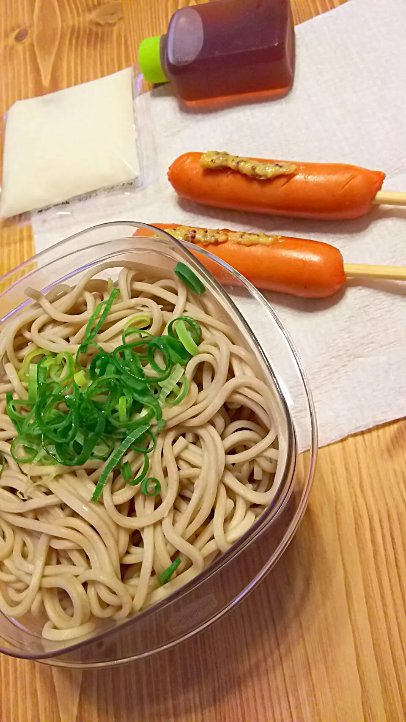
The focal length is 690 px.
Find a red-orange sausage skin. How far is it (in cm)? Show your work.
Pixel: (280, 190)
Edge pixels: (170, 181), (373, 194)
Apparent span = √((373 - 170)² + (194 - 181)²) = 203 px
Real span ≈ 10.4 cm
Depth = focal length × real span / apparent span = 690 × 10.4 / 203 = 35.3 cm
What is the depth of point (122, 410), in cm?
28.6
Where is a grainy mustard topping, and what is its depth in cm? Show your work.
Pixel: (220, 236)
Edge pixels: (168, 231), (279, 237)
Apparent span = √((279 - 168)² + (237 - 231)²) = 111 px
Real span ≈ 5.8 cm
Depth = focal length × real span / apparent span = 690 × 5.8 / 111 = 36.1 cm
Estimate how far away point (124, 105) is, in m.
0.41
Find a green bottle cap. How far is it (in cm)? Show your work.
Pixel: (151, 60)
Edge pixels: (147, 37), (155, 82)
Apparent span = √((155 - 147)² + (82 - 37)²) = 46 px
Real span ≈ 2.6 cm
Depth = focal length × real span / apparent span = 690 × 2.6 / 46 = 39.0 cm
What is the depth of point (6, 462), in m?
0.31
